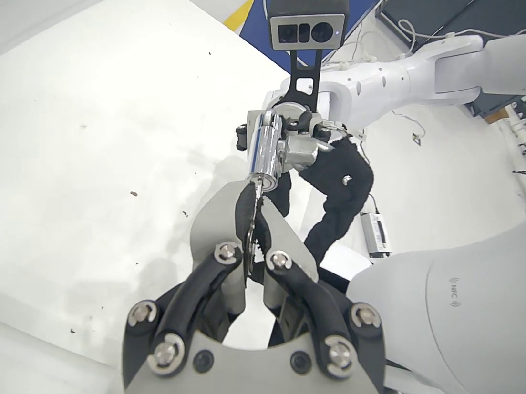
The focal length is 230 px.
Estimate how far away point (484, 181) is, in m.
2.73
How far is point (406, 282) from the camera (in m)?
0.34
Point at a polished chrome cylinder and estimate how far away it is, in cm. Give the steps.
Location: (264, 155)
Edge pixels: (248, 149), (278, 151)
Span in pixels = sqrt((278 - 248)^2 + (151 - 149)^2) = 30 px
Actual span ≈ 1.8 cm
Distance from the camera = focal length * actual span / span in pixels = 230 * 1.8 / 30 = 13.8 cm
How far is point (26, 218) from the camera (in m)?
0.27
